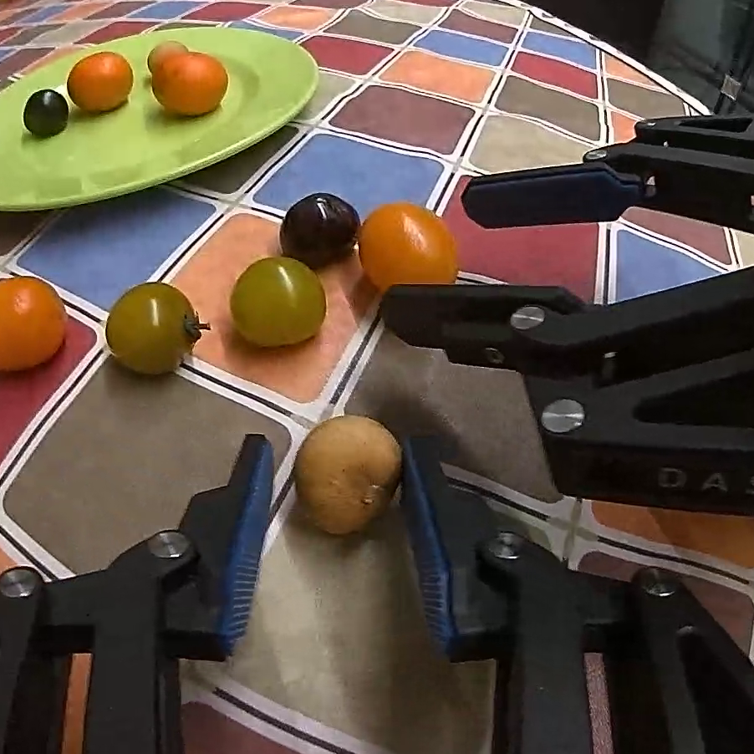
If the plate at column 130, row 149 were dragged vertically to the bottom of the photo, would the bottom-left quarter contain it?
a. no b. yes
b

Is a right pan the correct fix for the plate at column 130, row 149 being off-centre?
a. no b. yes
a

